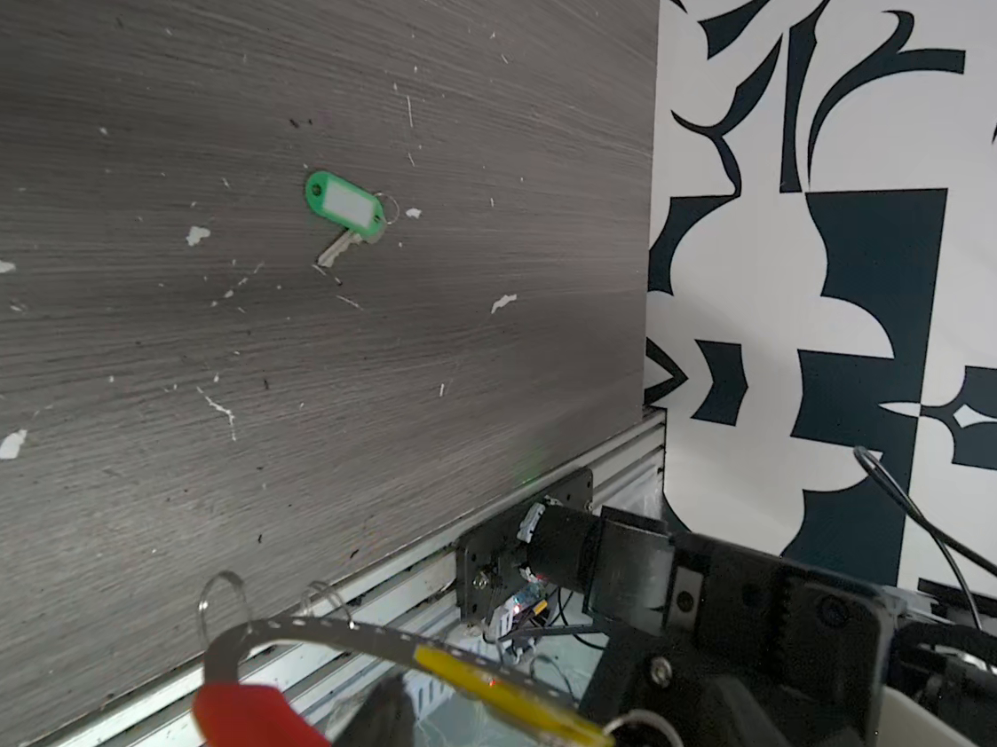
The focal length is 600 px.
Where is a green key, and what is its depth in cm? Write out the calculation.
Location: (345, 211)
Edges: (306, 183), (383, 226)
Span in the image = √((383 − 306)² + (226 − 183)²) = 88 px
Physical span ≈ 4.7 cm
Distance = focal length × physical span ÷ span in the image = 600 × 4.7 ÷ 88 = 32.0 cm
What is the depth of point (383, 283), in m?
0.366
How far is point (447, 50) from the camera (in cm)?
39.2
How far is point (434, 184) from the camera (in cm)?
39.5
